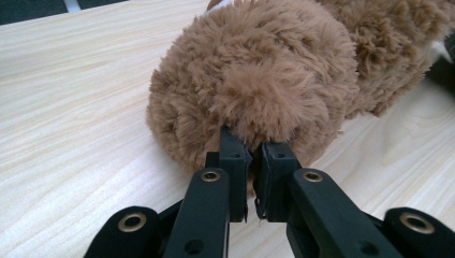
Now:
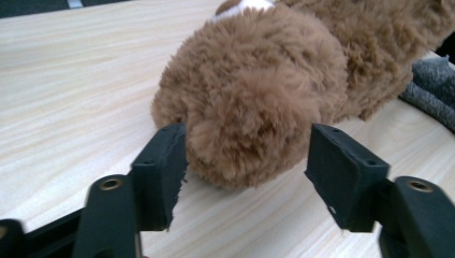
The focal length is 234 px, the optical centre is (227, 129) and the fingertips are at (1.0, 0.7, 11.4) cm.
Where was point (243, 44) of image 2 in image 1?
[233, 36]
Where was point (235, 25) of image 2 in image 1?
[225, 16]
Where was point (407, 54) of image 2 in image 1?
[426, 34]
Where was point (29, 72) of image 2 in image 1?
[19, 82]
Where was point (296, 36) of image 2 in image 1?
[294, 21]
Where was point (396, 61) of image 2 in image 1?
[414, 44]
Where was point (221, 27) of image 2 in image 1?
[210, 20]
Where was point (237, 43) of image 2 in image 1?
[228, 36]
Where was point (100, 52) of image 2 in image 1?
[93, 57]
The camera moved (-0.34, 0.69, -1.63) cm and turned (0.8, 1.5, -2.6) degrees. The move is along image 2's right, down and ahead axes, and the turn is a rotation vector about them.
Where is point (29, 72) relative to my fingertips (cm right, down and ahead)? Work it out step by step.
In image 1: (19, 82)
Lens distortion: small
Corrected for the turn = (19, 82) rotated by (-0.8, -1.5, 2.6) degrees = (11, 75)
Shift in x = 11 - 29 = -18 px
Pixels from centre = 11 - 227 = -216 px
Depth = (focal length * move right - pixels from centre * move ahead) / shift = (234 * (-0.34) - (-216) * (-1.63)) / (-18) = (-79.56 - 352.08) / (-18) = -431.64 / (-18) = 24.0 cm
Right of the camera ≈ -20.6 cm
Down from the camera ≈ -5.9 cm
From the fingertips = (right, down, depth) - fingertips = (-20.6, -5.9, 24.0) - (1.0, 0.7, 11.4) = (-21.6, -6.6, 12.6) cm
Between the fingers? no
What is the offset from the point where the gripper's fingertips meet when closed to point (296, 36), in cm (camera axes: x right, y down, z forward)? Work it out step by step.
In image 1: (294, 21)
Lens distortion: small
Corrected for the turn = (294, 21) rotated by (-0.8, -1.5, 2.6) degrees = (292, 29)
Shift in y = 29 - 36 = -7 px, too small to triangulate
Depth ≈ 13.8 cm
Right of the camera = (x - centre x) * depth / focal length = (296 - 227) * 13.8 / 234 = 4.1 cm
Down from the camera = (y - centre y) * depth / focal length = (36 - 129) * 13.8 / 234 = -5.5 cm
From the fingertips = (right, down, depth) - fingertips = (4.1, -5.5, 13.8) - (1.0, 0.7, 11.4) = (3.1, -6.2, 2.4) cm
Between the fingers? no
